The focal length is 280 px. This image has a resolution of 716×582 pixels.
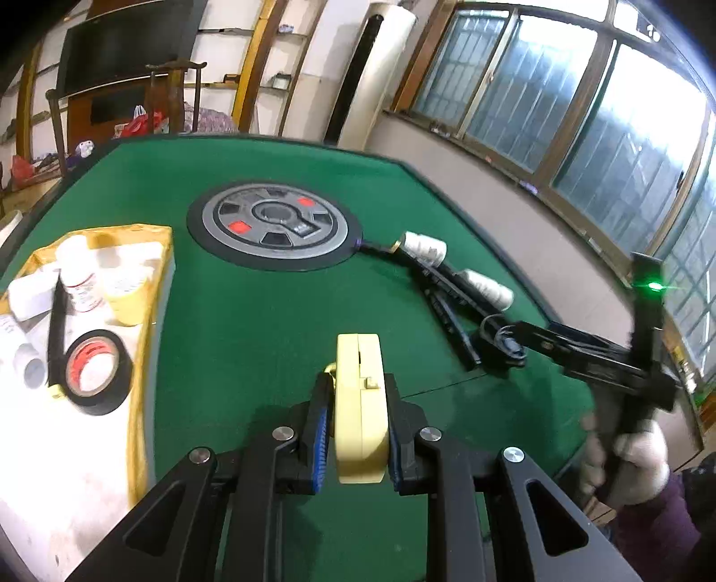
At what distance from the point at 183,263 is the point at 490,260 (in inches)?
18.80

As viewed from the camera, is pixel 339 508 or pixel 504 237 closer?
pixel 339 508

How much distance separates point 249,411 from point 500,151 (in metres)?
1.678

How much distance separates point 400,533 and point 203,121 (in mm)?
2099

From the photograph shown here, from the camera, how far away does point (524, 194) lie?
39.00 inches

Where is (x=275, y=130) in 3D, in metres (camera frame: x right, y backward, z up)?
(-0.624, -1.811, 1.444)

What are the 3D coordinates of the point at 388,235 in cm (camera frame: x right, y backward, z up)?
(5.1, -38.3, 10.6)

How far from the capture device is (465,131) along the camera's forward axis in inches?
51.93

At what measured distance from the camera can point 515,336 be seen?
0.201 m

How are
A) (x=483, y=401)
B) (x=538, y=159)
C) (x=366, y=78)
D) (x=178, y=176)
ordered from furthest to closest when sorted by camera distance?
(x=366, y=78) > (x=538, y=159) > (x=178, y=176) > (x=483, y=401)

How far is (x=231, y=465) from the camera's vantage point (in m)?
0.066

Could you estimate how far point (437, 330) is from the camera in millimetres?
274

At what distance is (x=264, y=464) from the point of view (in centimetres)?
6.2

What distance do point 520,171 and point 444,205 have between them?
34.75 inches

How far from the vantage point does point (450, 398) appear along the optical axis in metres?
0.219

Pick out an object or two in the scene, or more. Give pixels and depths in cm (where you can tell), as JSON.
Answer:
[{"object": "black tape roll", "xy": [91, 371]}, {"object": "pale yellow case", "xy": [360, 349], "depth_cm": 11.4}, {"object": "round grey disc", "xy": [273, 223], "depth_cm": 31.5}, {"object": "yellow-rimmed tray", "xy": [153, 289], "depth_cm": 14.6}]

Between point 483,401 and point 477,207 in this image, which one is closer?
point 483,401

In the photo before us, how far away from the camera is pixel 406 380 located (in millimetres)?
219
